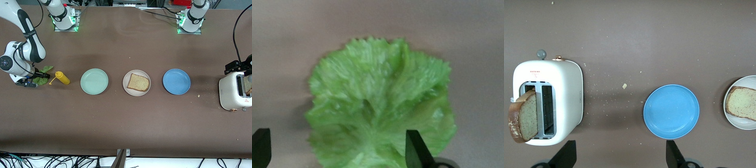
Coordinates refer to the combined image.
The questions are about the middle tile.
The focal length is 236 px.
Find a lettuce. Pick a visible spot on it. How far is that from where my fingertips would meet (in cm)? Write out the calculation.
Where the fingertips would meet: at (340, 135), depth ~ 16.4 cm
Lettuce: at (379, 104), depth ~ 18.3 cm
Forward = object depth - fingertip depth = 18.3 - 16.4 = 1.9 cm
Right of the fingertips ~ 3.0 cm
Down from the fingertips ~ -1.7 cm
Distance = sqrt(forward**2 + right**2 + down**2) = sqrt(1.9**2 + 3.0**2 + (-1.7)**2) = 3.9 cm
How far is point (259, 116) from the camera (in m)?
0.19
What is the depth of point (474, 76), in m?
0.20
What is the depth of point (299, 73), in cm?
18.1
